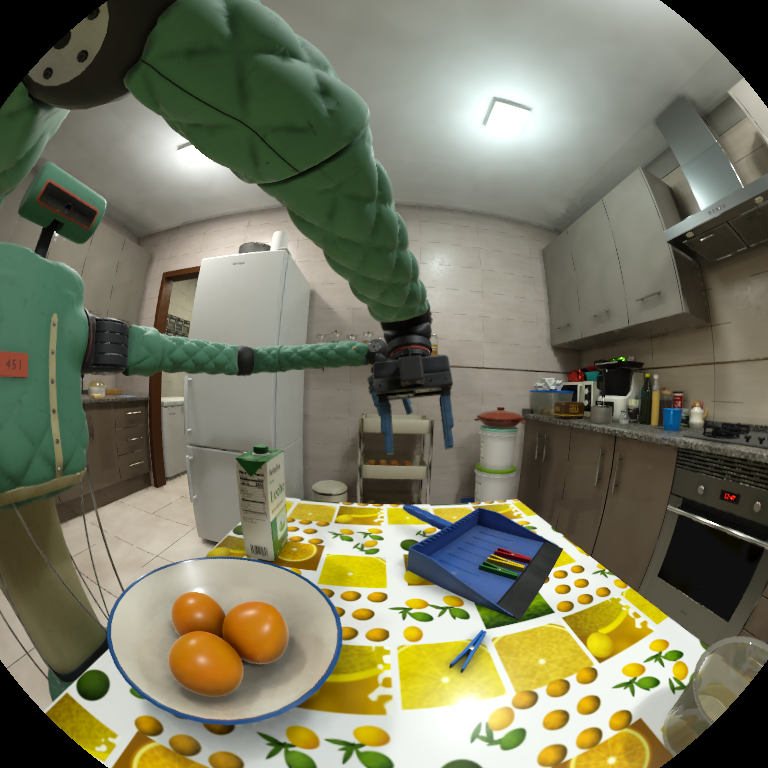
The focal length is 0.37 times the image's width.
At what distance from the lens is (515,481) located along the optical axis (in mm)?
2119

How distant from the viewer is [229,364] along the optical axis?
2.797 ft

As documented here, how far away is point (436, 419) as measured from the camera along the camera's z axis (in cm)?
211.5

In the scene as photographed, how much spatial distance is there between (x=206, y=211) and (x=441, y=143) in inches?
84.40

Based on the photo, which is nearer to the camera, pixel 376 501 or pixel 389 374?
pixel 389 374

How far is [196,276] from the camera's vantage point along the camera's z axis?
2184 mm

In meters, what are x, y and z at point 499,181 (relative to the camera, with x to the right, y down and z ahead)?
(0.882, -1.546, 1.668)

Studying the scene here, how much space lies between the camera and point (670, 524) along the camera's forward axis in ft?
2.06

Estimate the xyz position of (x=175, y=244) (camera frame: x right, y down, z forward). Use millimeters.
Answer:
(-2109, -1411, 2097)

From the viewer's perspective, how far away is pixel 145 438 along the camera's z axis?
2001 millimetres

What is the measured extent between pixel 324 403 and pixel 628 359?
220.1 cm

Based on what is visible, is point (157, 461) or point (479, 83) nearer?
point (479, 83)

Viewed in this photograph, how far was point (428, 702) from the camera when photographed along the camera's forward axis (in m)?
0.15

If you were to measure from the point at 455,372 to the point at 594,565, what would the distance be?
1834 mm

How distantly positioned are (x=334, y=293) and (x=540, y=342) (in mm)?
1743

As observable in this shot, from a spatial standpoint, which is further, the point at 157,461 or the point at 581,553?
the point at 157,461

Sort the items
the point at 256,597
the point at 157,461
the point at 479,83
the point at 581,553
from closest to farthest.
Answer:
the point at 256,597, the point at 581,553, the point at 479,83, the point at 157,461

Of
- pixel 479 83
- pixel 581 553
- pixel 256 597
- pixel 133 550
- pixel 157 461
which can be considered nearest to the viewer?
pixel 256 597

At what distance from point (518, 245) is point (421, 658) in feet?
9.01

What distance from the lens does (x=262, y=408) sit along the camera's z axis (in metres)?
1.43

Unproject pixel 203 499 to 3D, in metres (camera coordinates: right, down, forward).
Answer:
(-1.111, 0.711, 1.410)

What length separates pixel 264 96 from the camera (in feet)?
0.25

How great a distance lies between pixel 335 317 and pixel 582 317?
1.86 m
